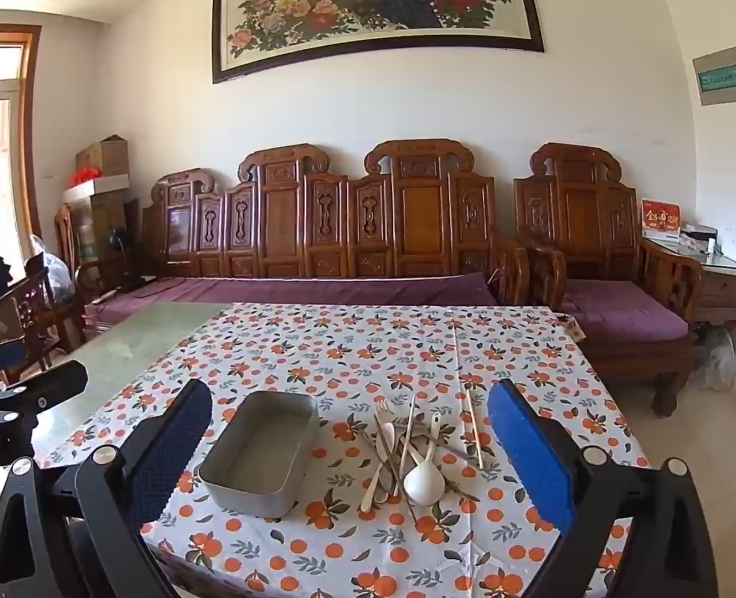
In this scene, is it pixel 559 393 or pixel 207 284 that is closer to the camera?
pixel 559 393

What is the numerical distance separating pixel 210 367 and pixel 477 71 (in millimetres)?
1677

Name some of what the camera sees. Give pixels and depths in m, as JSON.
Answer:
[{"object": "empty grey metal tray", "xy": [263, 449], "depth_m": 0.473}, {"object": "fork", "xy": [382, 411], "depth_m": 0.559}, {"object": "white spoon", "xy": [423, 479], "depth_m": 0.388}]

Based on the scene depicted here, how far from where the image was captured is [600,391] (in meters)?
0.530

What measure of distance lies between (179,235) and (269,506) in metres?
1.938

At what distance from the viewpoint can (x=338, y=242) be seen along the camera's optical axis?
1649 mm

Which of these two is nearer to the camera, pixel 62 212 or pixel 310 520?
pixel 310 520

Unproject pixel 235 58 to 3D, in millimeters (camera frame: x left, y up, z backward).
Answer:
(742, 1370, -1482)

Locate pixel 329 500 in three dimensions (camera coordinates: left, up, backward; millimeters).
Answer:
(47, -263, -388)

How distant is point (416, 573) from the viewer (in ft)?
0.916

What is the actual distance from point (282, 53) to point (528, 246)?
1.558 m

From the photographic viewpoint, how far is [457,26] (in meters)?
1.247

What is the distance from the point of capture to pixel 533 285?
1.133 metres

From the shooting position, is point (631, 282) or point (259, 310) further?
point (631, 282)

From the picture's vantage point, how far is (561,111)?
51.76 inches

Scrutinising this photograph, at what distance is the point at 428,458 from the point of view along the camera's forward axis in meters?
0.442

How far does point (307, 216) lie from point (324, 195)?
0.458 ft

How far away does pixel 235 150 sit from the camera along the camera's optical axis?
5.574 ft
